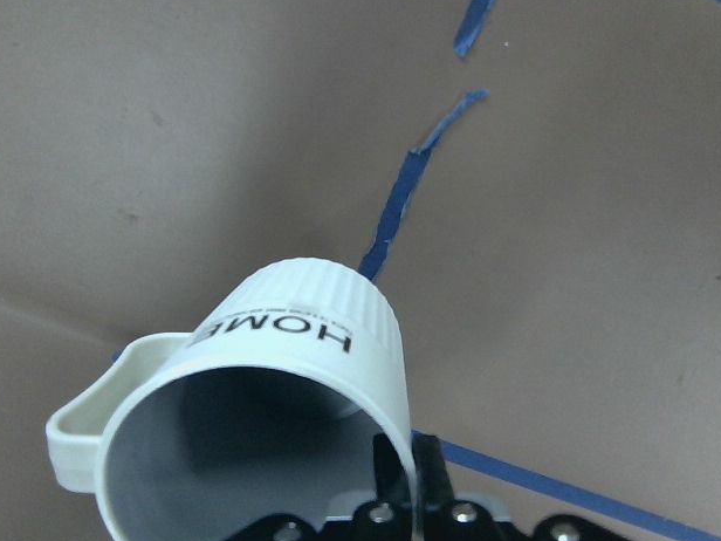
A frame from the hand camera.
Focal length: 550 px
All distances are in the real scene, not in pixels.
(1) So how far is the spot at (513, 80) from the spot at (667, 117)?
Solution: 7.2 cm
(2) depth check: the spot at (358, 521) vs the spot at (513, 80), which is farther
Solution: the spot at (513, 80)
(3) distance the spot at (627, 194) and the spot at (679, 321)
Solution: 7.3 cm
